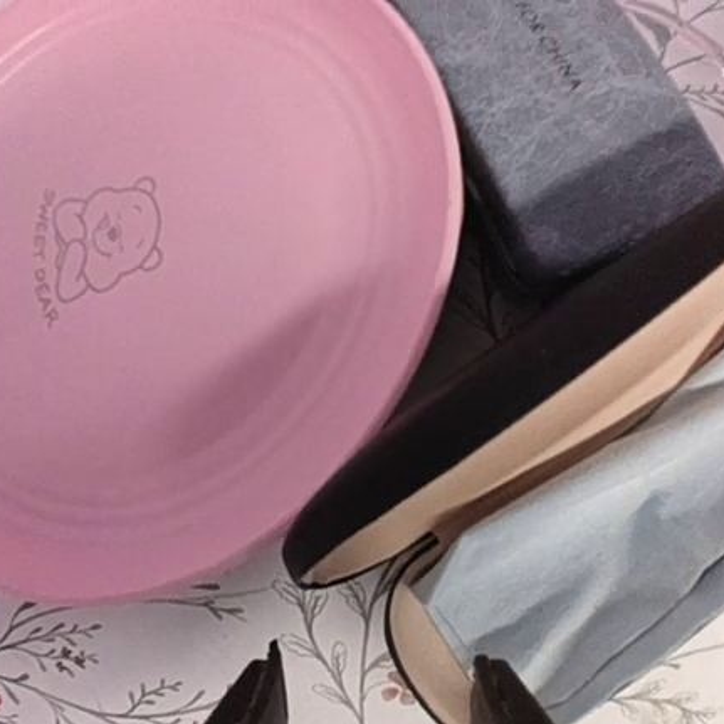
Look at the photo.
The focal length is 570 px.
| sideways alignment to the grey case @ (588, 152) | Right: 2.1 inches. |
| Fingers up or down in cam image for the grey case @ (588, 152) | Up. |
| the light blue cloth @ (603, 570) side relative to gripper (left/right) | Right. |
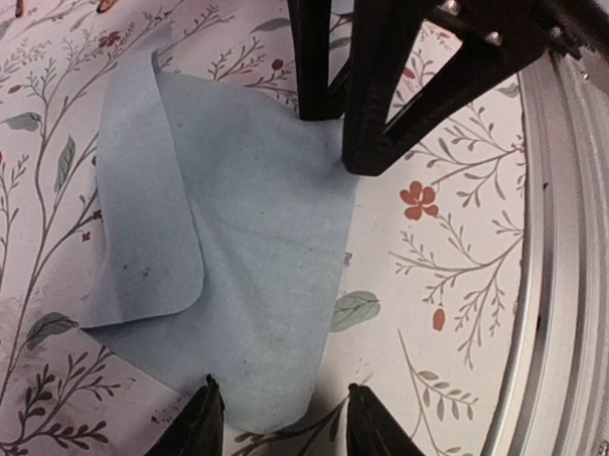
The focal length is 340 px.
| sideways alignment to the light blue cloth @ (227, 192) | Left: 0.9 inches. |
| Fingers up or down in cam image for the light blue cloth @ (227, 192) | Up. |
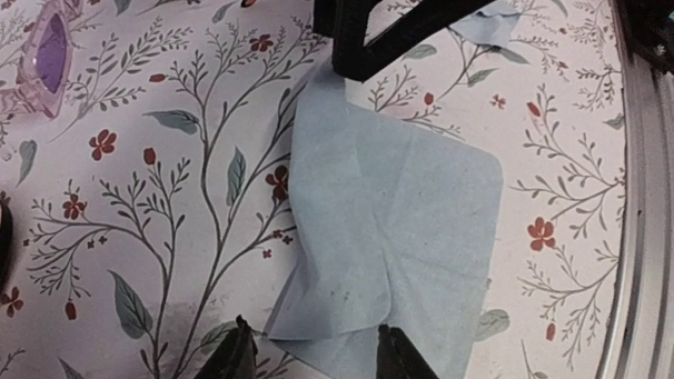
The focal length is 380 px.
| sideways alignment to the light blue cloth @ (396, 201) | Right: 1.4 inches. |
